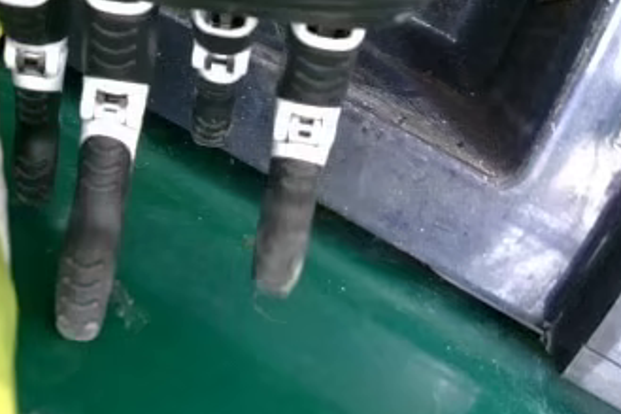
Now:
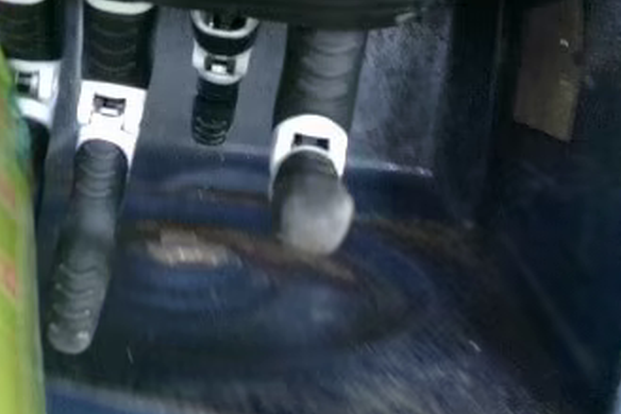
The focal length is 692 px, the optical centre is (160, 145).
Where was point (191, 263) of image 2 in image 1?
hidden
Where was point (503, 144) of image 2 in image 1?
[524, 24]
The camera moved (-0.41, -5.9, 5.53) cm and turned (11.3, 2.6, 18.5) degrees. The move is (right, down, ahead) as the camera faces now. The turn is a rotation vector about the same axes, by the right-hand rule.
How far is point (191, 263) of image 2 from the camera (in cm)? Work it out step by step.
Same point in image 1: hidden, so can't triangulate
Depth ~ 29.2 cm
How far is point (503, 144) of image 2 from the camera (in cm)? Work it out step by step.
Same point in image 1: (524, 24)
Lens distortion: too large to triangulate
Depth ~ 33.7 cm
